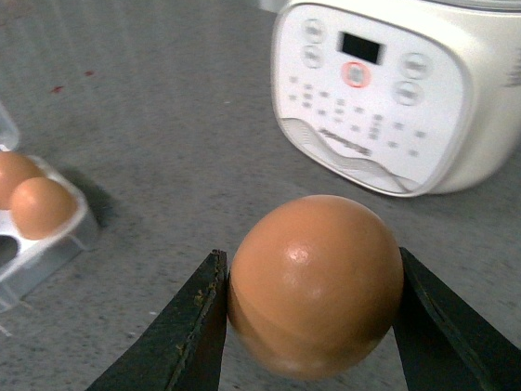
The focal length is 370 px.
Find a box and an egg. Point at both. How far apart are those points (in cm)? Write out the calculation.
Box: at (10, 264), depth: about 24.5 cm
Egg: at (316, 287), depth: about 7.6 cm
Offset in the image plane: about 18.6 cm
Depth offset = 24.5 - 7.6 = 16.9 cm
Total distance = sqrt(offset in the image plane^2 + depth offset^2) = sqrt(18.6^2 + 16.9^2) = 25.1 cm
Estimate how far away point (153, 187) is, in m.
0.340
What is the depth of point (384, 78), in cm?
23.5
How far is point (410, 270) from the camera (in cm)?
8.7
